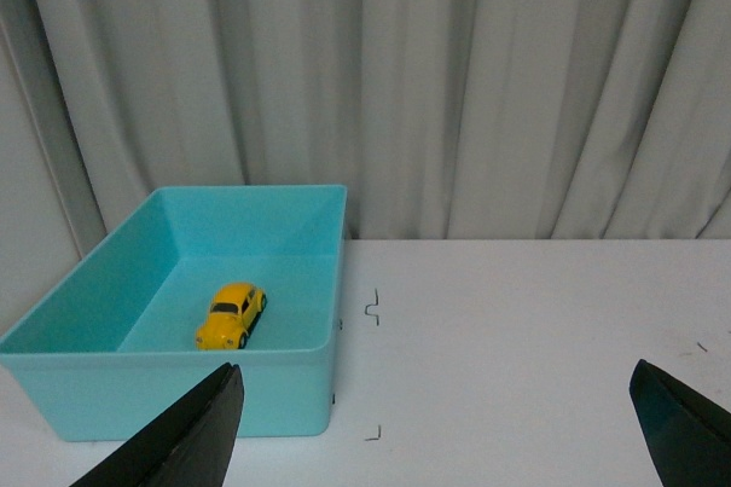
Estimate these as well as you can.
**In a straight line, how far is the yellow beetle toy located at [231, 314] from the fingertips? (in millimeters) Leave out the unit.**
392

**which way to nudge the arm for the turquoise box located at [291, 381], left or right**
left

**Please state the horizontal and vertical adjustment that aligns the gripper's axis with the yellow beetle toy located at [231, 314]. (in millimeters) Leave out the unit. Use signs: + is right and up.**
[-156, -201]

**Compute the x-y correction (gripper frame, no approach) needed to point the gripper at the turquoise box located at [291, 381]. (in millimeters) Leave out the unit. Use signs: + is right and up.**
[-77, -178]

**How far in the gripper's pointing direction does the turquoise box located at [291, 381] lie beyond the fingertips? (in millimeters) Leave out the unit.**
184

